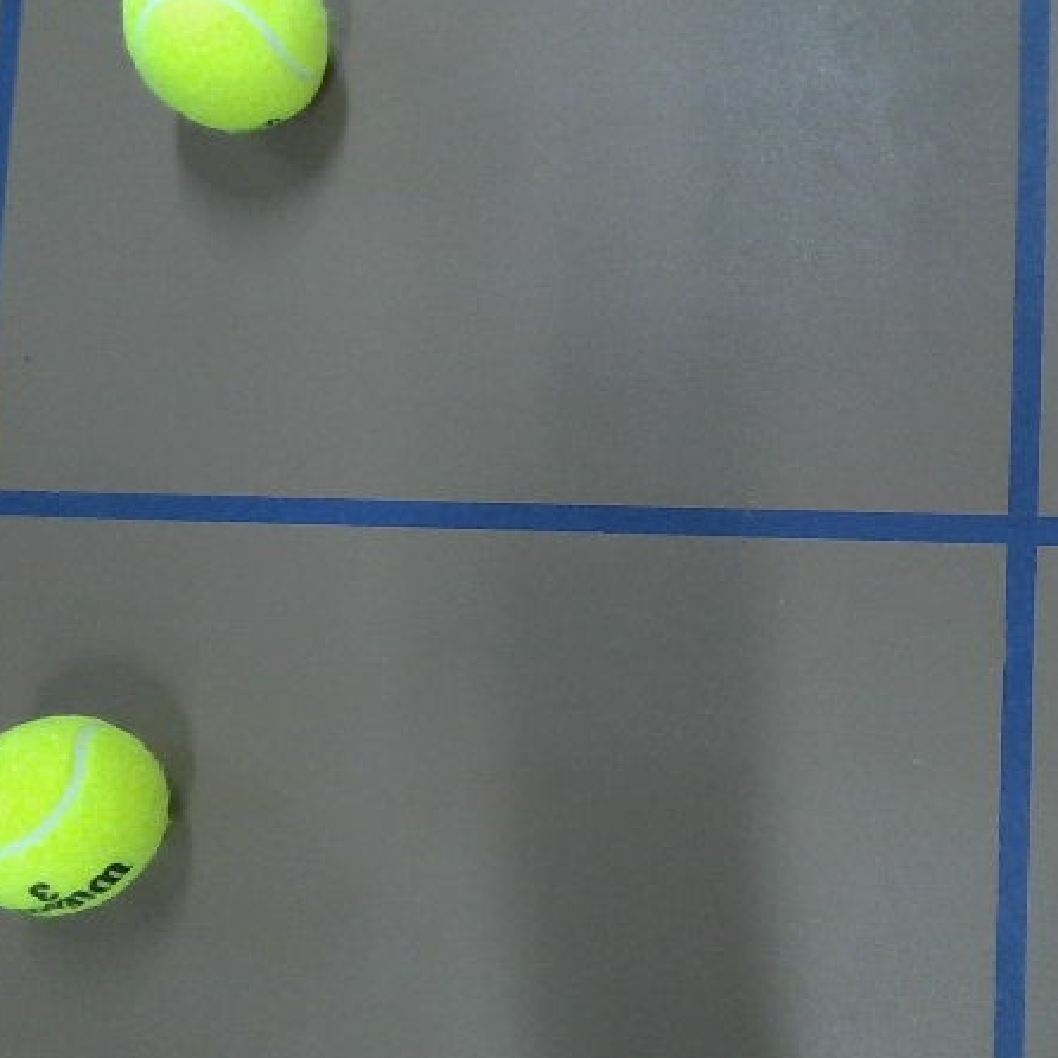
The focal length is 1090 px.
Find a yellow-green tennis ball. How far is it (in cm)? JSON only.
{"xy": [58, 812], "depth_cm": 35.6}
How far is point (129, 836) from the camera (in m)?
0.371
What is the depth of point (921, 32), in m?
0.395
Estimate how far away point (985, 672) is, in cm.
38.3
